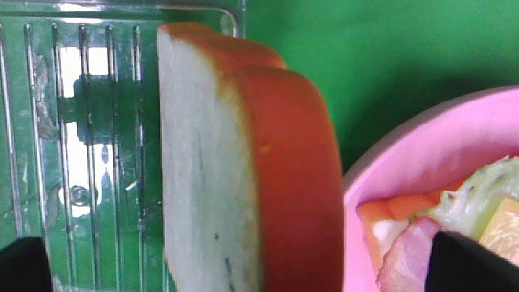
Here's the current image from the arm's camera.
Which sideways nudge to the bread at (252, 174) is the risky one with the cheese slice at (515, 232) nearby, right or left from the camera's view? Right.
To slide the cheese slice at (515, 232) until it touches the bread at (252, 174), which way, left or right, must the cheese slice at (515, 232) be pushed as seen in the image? Left.
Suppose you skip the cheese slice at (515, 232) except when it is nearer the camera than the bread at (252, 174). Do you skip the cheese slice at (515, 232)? Yes.
